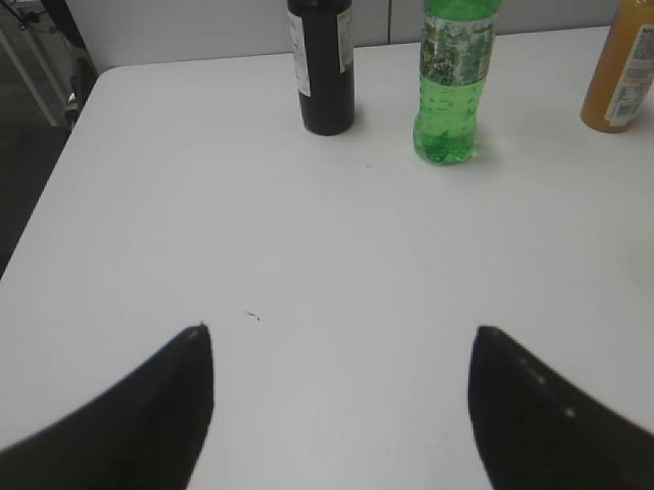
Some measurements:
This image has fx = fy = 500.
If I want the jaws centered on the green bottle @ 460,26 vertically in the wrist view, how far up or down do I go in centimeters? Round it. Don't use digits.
up by eight centimetres
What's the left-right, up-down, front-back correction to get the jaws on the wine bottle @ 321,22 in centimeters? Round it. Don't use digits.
left by one centimetre, up by nine centimetres and forward by thirty-seven centimetres
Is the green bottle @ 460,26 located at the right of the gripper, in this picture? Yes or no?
yes
